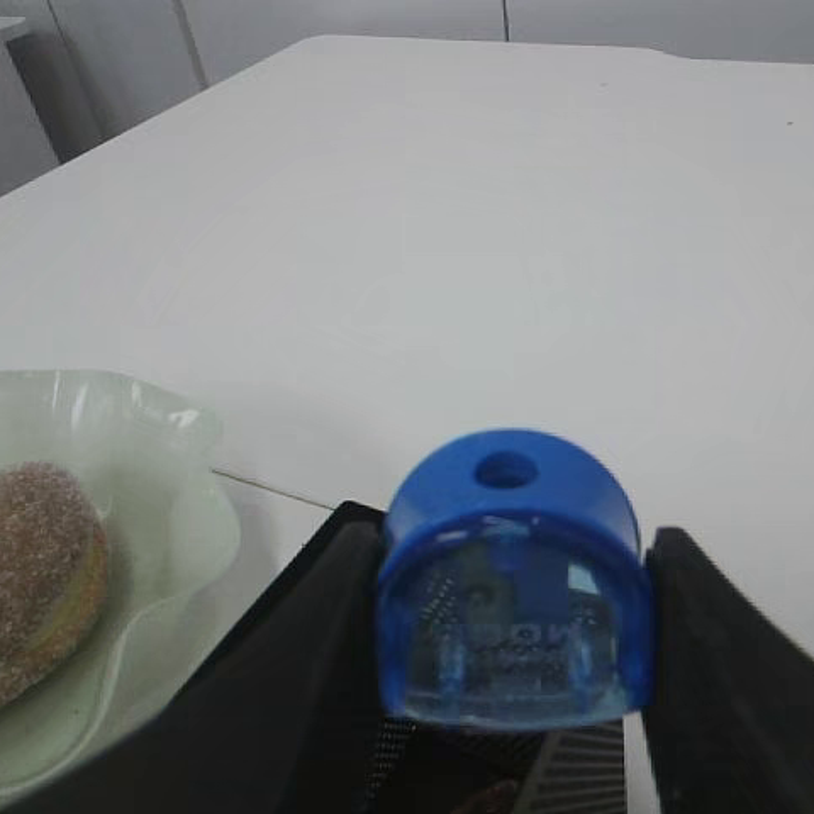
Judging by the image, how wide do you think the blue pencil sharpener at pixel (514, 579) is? Around 1.3 inches across.
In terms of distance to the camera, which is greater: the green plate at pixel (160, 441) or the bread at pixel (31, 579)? The more distant is the green plate.
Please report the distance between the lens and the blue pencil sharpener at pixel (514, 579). Maybe 3.9 inches.
